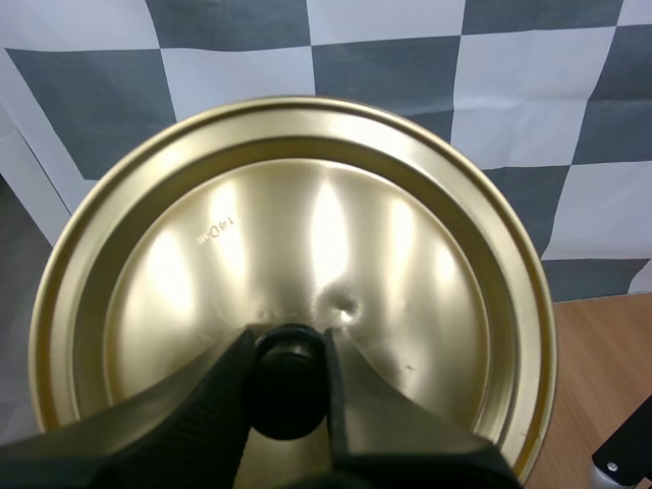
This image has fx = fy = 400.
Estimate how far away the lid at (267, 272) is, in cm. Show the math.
Physical size ~ 17.8 cm
Edges: (53, 250), (549, 301)
Size in the image = sqrt((549 - 53)**2 + (301 - 250)**2) = 499 px
Depth = focal length * physical size / size in the image = 400 * 17.8 / 499 = 14.3 cm
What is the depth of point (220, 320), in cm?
14.7
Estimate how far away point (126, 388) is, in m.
0.146
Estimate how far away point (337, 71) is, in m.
0.418
